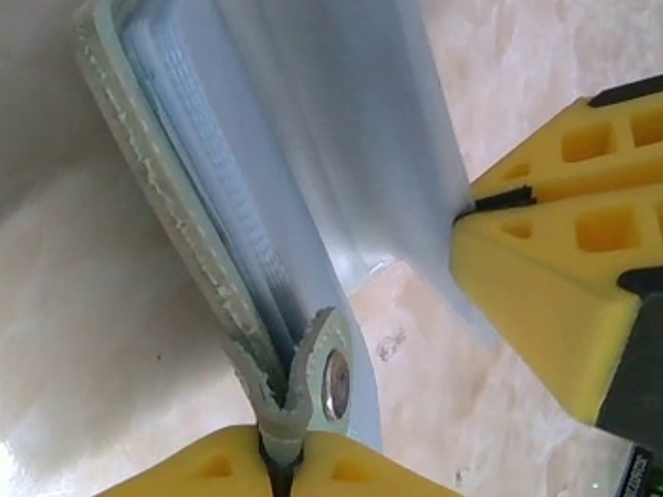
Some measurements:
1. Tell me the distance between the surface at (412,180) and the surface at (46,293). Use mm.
The distance of the surface at (412,180) from the surface at (46,293) is about 73 mm.
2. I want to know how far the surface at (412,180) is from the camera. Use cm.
The surface at (412,180) appears at a camera distance of 15.0 cm.
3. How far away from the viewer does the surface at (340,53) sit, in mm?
In this image, the depth of the surface at (340,53) is roughly 138 mm.
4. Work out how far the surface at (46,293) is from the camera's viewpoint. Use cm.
Seen from the camera, the surface at (46,293) lies at a depth of 13.0 cm.
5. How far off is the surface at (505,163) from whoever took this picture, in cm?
The depth of the surface at (505,163) is 15.2 cm.
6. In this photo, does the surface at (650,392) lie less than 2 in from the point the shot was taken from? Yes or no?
no
